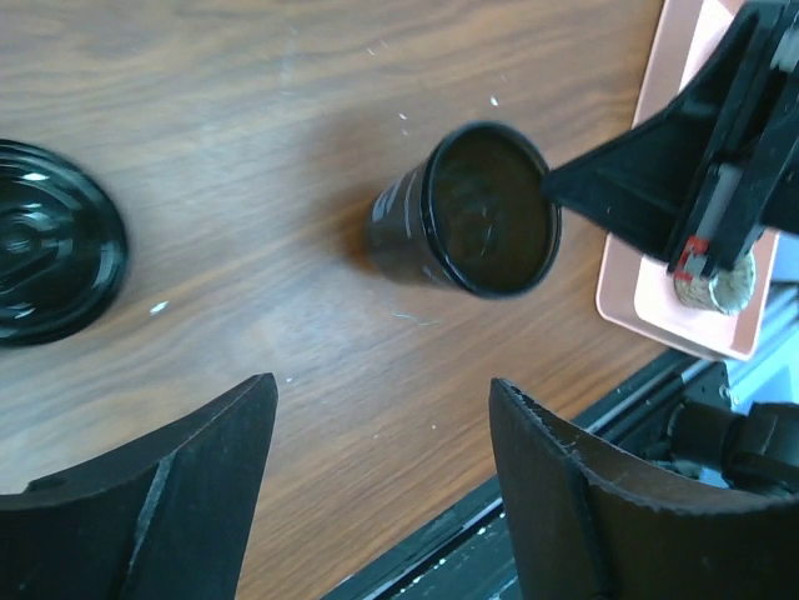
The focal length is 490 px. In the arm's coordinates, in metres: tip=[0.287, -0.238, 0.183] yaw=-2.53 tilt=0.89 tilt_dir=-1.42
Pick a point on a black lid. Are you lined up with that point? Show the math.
Black lid: at (63, 230)
Spot straight below the gripper: (255, 324)
Offset right in the image ≈ -0.093 m
Offset up in the image ≈ 0.052 m
Image right, in the arm's axes = (cos(yaw), sin(yaw)) = (cos(-2.53), sin(-2.53)) = (-0.819, -0.574)
Image up, in the arm's axes = (-sin(yaw), cos(yaw)) = (0.574, -0.819)
Move = offset right × image right + offset up × image up = -0.093 × (-0.819, -0.574) + 0.052 × (0.574, -0.819) = (0.106, 0.011) m
Goal = tip + move = (0.287, -0.238) + (0.106, 0.011) = (0.393, -0.227) m
Distance to move = √(0.106² + 0.011²) = 0.107 m
Lined up (within 0.02 m)? 0.107 ≥ 0.02, so no
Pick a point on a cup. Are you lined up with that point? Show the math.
Cup: at (467, 221)
Spot straight below the gripper: (255, 324)
Offset right in the image ≈ 0.095 m
Offset up in the image ≈ 0.060 m
Image right, in the arm's axes = (cos(yaw), sin(yaw)) = (cos(-2.53), sin(-2.53)) = (-0.819, -0.574)
Image up, in the arm's axes = (-sin(yaw), cos(yaw)) = (0.574, -0.819)
Move = offset right × image right + offset up × image up = 0.095 × (-0.819, -0.574) + 0.060 × (0.574, -0.819) = (-0.043, -0.104) m
Goal = tip + move = (0.287, -0.238) + (-0.043, -0.104) = (0.244, -0.342) m
Distance to move = √((-0.043)² + (-0.104)²) = 0.113 m
Lined up (within 0.02 m)? 0.113 ≥ 0.02, so no
